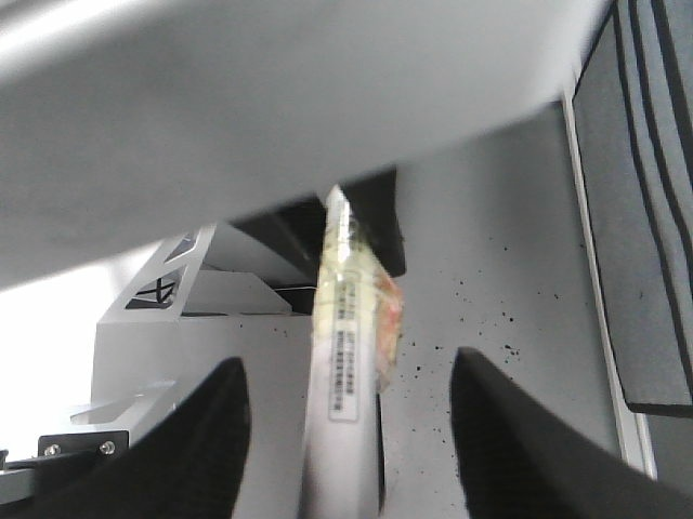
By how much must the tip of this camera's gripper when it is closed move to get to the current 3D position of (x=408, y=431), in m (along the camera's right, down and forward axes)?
(0.110, 0.322, 0.906)

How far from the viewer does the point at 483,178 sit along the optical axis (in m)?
1.132

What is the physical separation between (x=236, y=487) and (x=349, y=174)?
68 mm

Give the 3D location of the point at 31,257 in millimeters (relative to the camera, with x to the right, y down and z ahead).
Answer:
(-44, 1, 74)

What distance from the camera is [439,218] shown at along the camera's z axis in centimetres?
112.7

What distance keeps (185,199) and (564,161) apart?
1151mm

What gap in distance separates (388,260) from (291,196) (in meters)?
0.069

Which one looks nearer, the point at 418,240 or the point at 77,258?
the point at 77,258

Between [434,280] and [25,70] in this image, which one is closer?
[25,70]

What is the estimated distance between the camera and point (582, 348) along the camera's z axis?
1.013m

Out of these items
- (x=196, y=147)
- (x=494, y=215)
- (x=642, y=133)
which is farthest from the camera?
(x=494, y=215)

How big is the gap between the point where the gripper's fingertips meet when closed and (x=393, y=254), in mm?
42

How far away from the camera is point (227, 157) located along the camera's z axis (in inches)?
2.64

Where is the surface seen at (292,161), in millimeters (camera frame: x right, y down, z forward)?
(-8, -11, 69)

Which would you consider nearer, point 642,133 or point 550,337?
point 642,133

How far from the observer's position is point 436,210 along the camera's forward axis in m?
1.134

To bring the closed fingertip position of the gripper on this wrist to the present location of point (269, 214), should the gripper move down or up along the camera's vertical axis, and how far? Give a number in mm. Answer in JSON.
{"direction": "up", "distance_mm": 40}

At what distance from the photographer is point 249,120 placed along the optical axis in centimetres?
6.0

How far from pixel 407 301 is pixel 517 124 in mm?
451

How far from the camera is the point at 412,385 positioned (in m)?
1.043

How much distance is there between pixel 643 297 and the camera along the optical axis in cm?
51.0

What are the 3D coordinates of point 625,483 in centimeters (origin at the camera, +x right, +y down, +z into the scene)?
(3.5, 3.0, 6.8)

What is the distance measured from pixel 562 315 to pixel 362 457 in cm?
102.6

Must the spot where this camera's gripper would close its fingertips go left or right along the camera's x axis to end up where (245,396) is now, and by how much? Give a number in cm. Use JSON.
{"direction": "left", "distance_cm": 2.3}

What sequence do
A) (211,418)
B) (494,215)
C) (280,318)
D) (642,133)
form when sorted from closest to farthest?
(211,418)
(642,133)
(280,318)
(494,215)

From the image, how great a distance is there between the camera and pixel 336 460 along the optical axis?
0.094 meters

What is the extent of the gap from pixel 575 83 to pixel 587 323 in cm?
51.6
